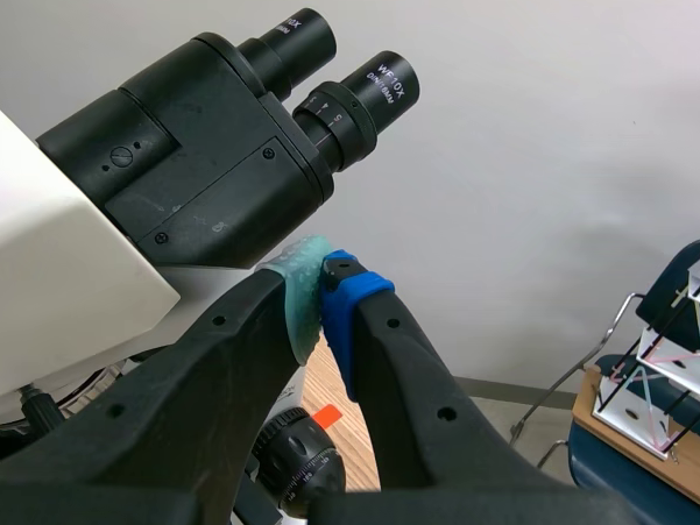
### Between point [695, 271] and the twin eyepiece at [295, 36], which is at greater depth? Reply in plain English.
In terms of distance to the camera, between point [695, 271] and the twin eyepiece at [295, 36] the larger belongs to point [695, 271].

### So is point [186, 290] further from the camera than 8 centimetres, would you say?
yes

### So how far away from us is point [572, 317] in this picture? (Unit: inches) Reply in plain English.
In this image, the depth of point [572, 317] is roughly 50.5 inches.

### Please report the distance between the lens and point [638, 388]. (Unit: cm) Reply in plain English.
Relative to the camera, point [638, 388] sits at a depth of 105.5 centimetres.

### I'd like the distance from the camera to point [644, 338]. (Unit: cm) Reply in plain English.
The camera is separated from point [644, 338] by 98.3 centimetres.

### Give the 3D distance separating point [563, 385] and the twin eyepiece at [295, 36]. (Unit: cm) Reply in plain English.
The Euclidean distance from point [563, 385] to the twin eyepiece at [295, 36] measures 149.6 centimetres.

